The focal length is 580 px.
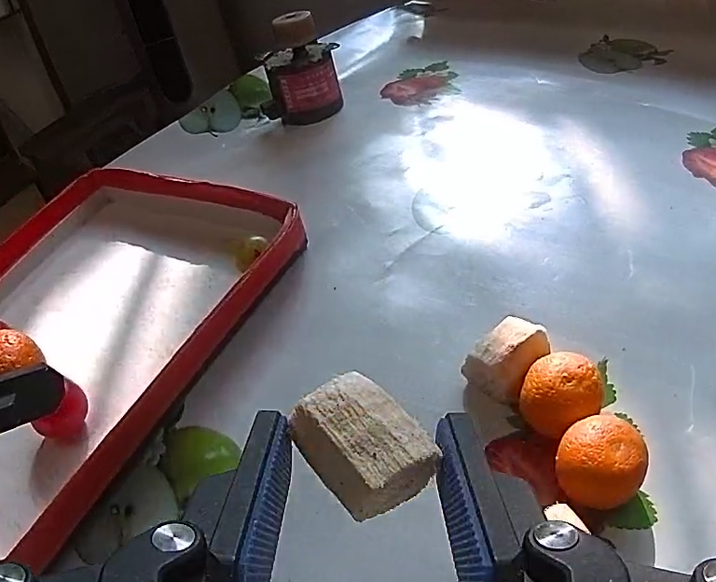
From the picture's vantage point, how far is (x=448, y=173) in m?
0.37

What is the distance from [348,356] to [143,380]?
0.11m

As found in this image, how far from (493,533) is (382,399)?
0.152 feet

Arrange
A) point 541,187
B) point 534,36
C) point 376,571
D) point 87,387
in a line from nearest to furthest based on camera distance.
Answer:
point 376,571 < point 87,387 < point 541,187 < point 534,36

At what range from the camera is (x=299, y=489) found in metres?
0.23

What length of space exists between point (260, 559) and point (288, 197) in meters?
0.33

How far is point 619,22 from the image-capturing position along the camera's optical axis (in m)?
0.50

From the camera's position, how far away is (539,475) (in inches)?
8.34

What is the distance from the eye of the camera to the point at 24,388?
169mm

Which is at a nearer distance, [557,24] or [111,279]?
[111,279]

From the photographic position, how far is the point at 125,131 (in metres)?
1.83

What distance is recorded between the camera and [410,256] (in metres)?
0.32

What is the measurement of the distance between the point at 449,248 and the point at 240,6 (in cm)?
205.7

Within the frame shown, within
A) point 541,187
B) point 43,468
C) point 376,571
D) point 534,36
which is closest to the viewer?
point 376,571

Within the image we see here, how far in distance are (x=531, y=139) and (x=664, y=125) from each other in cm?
10.5

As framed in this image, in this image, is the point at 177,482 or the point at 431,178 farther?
the point at 431,178

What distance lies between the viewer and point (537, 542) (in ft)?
0.24

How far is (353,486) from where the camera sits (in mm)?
110

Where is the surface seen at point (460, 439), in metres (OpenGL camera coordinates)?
(0.020, -0.029, -0.108)

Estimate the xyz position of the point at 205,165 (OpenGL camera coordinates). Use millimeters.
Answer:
(-124, 101, -448)

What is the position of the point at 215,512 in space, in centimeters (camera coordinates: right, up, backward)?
(-2.3, -3.6, -8.6)

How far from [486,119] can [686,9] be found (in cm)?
26.9

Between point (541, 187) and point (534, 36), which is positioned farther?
point (534, 36)
